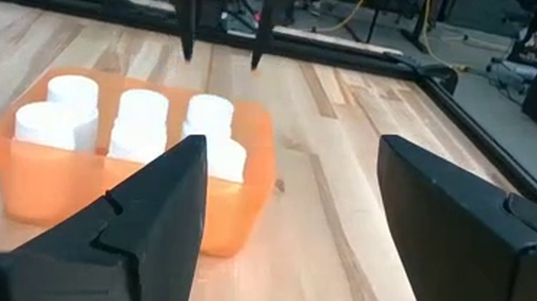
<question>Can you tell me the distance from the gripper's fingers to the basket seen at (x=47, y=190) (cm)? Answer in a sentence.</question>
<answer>It measures 24.2 cm.</answer>
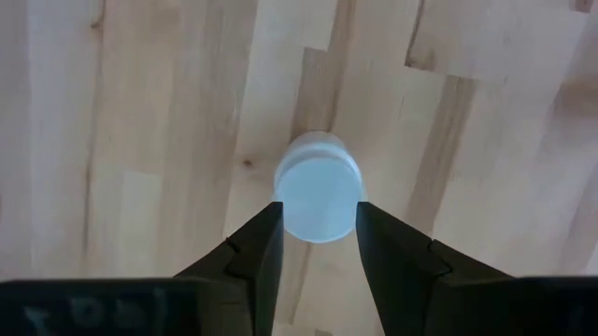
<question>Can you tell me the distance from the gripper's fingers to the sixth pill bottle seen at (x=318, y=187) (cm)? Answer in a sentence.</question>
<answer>It measures 1.3 cm.</answer>
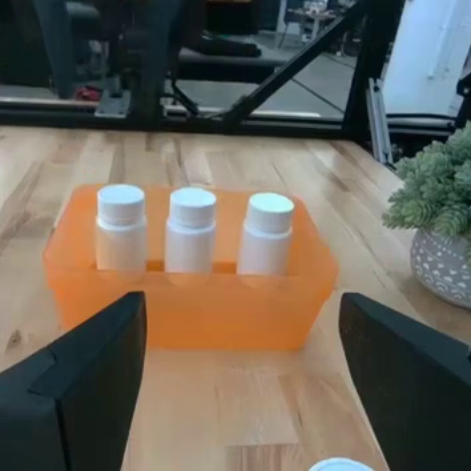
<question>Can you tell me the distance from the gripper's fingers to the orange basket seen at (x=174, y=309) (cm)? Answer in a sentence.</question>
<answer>It measures 16.9 cm.</answer>
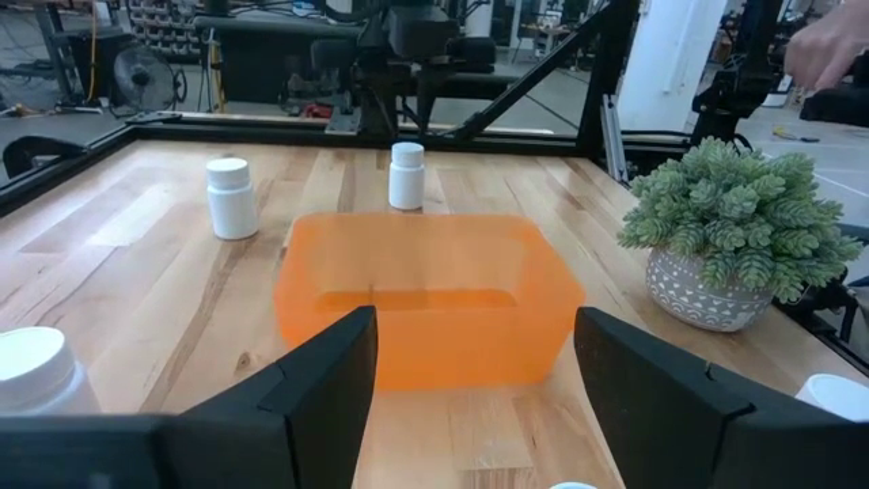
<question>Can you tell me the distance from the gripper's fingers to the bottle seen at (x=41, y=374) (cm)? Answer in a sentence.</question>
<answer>It measures 20.8 cm.</answer>
